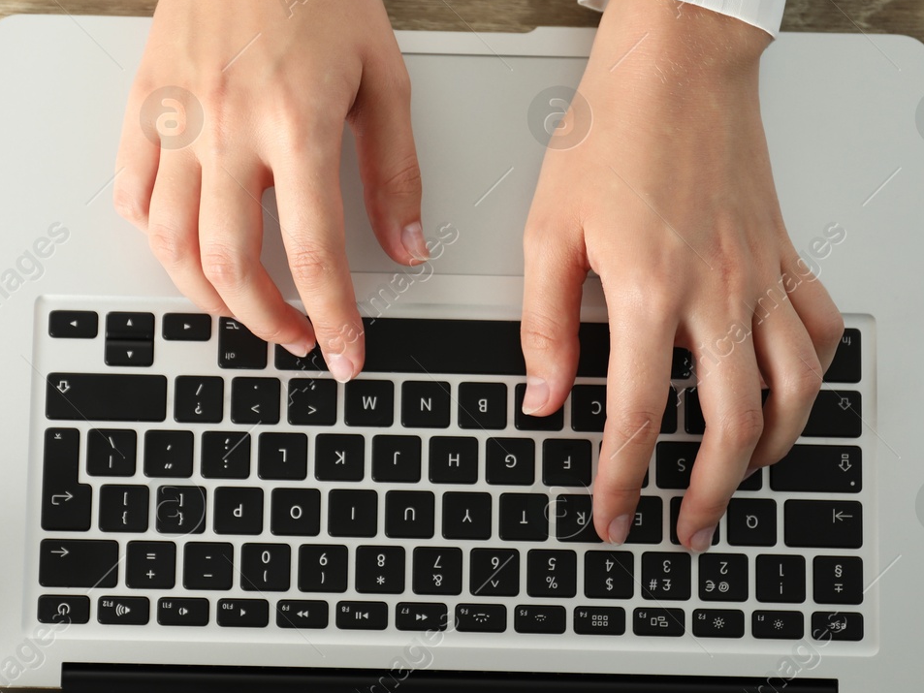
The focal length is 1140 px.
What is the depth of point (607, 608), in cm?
38.1
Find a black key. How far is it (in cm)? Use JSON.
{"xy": [107, 397], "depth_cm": 38.5}
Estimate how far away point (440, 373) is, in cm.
38.7
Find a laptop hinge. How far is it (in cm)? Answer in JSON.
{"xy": [452, 687], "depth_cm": 38.1}
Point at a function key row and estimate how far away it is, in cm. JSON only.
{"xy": [460, 619], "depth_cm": 38.0}
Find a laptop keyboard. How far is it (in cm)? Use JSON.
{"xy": [412, 495], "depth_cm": 38.4}
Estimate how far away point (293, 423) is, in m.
0.385
